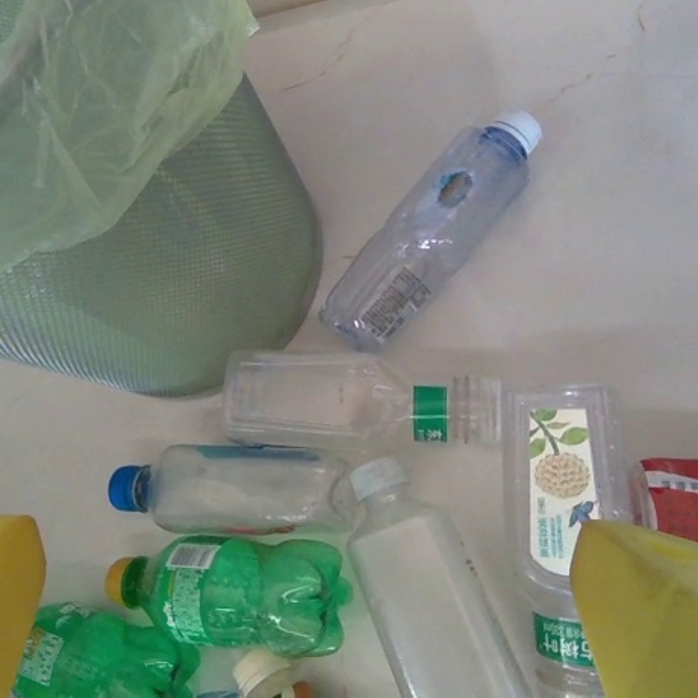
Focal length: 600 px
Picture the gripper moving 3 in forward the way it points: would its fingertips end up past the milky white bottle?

no

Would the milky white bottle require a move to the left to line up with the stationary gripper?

yes

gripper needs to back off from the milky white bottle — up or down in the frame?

up

